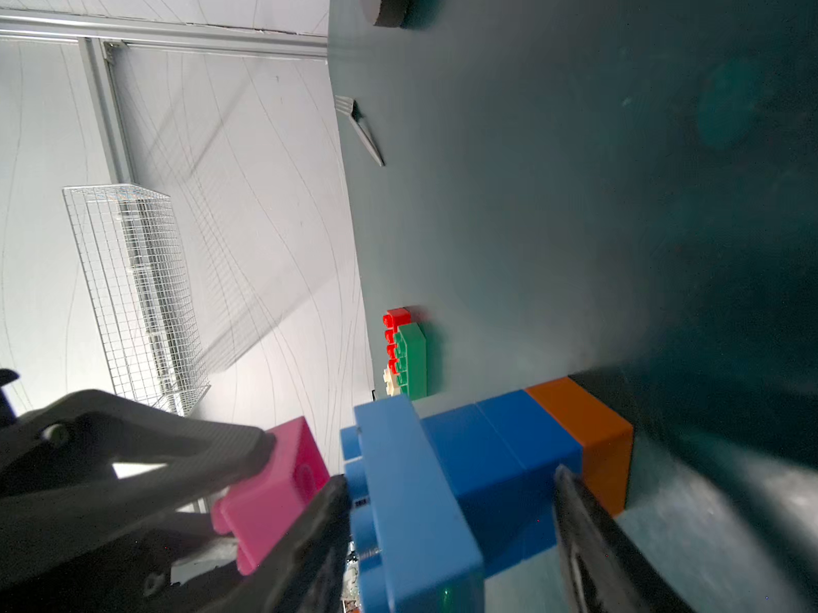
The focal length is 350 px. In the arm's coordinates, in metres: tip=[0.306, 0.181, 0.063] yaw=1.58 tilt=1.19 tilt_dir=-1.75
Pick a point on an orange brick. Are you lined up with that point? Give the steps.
Orange brick: pixel (599, 439)
Spot straight below the gripper: (600, 446)
Error right in the picture ~ 0.010 m
Error up in the picture ~ 0.013 m
Picture right, in the arm's axes = (cos(yaw), sin(yaw)) = (cos(1.58), sin(1.58)) = (-0.009, 1.000)
Picture up, in the arm's axes = (-sin(yaw), cos(yaw)) = (-1.000, -0.009)
Move = error right * picture right + error up * picture up = 0.010 * (-0.009, 1.000) + 0.013 * (-1.000, -0.009) = (-0.013, 0.010) m
Goal = tip + move = (0.306, 0.181) + (-0.013, 0.010) = (0.293, 0.191) m
Length of the move = sqrt((-0.013)**2 + 0.010**2) = 0.016 m
Lined up (within 0.02 m)? 0.016 < 0.02, so yes
